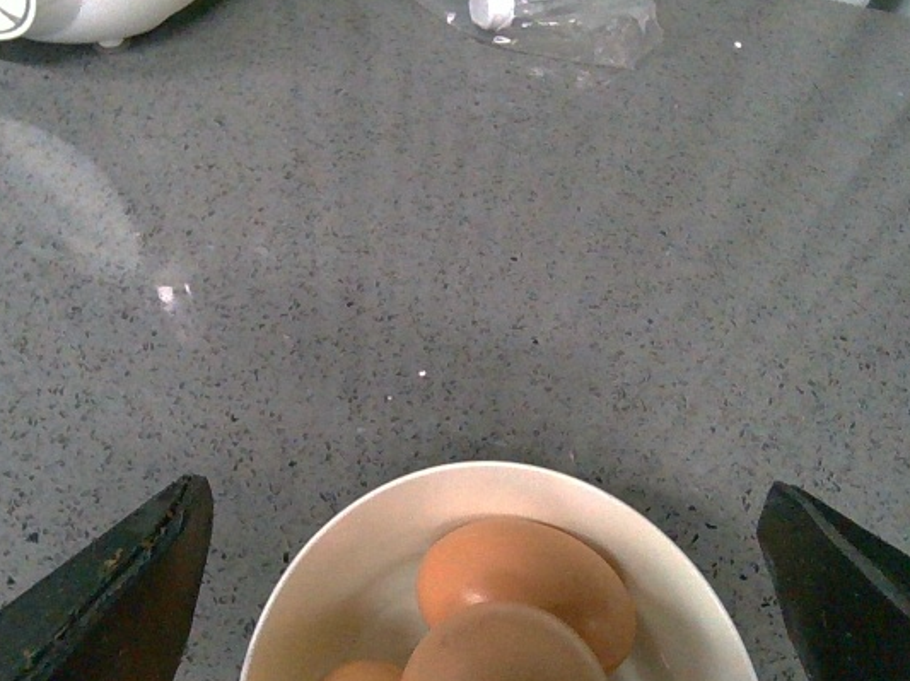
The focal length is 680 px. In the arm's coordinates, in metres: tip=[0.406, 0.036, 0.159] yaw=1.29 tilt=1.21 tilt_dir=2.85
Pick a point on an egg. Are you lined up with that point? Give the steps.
Egg: at (495, 558)
Spot straight below the gripper: (447, 610)
Offset right in the image ≈ 0.014 m
Offset up in the image ≈ 0.023 m
Image right, in the arm's axes = (cos(yaw), sin(yaw)) = (cos(1.29), sin(1.29)) = (0.277, 0.961)
Image up, in the arm's axes = (-sin(yaw), cos(yaw)) = (-0.961, 0.277)
Move = offset right · image right + offset up · image up = 0.014 · (0.277, 0.961) + 0.023 · (-0.961, 0.277) = (-0.018, 0.020) m
Goal = tip + move = (0.406, 0.036) + (-0.018, 0.020) = (0.388, 0.056) m
Length of the move = √((-0.018)² + 0.020²) = 0.027 m
Lined up (within 0.02 m)? 0.027 ≥ 0.02, so no
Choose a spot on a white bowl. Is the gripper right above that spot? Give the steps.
White bowl: at (340, 606)
Spot straight below the gripper: (447, 610)
Offset right in the image ≈ -0.025 m
Offset up in the image ≈ 0.015 m
Image right, in the arm's axes = (cos(yaw), sin(yaw)) = (cos(1.29), sin(1.29)) = (0.277, 0.961)
Image up, in the arm's axes = (-sin(yaw), cos(yaw)) = (-0.961, 0.277)
Move = offset right · image right + offset up · image up = -0.025 · (0.277, 0.961) + 0.015 · (-0.961, 0.277) = (-0.021, -0.020) m
Goal = tip + move = (0.406, 0.036) + (-0.021, -0.020) = (0.385, 0.016) m
Length of the move = √((-0.021)² + (-0.020)²) = 0.029 m
Lined up (within 0.02 m)? 0.029 ≥ 0.02, so no
